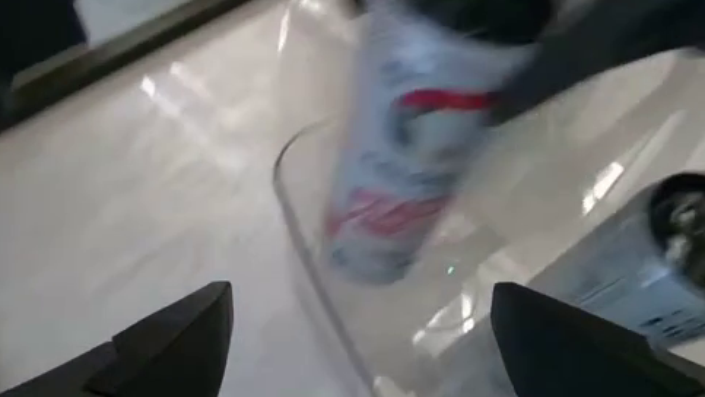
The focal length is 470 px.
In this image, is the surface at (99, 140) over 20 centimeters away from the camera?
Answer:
Yes
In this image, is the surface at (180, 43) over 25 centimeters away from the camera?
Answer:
Yes
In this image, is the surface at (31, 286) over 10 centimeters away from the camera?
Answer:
Yes
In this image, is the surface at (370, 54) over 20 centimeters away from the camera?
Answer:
No
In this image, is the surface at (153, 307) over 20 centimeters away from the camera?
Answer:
Yes
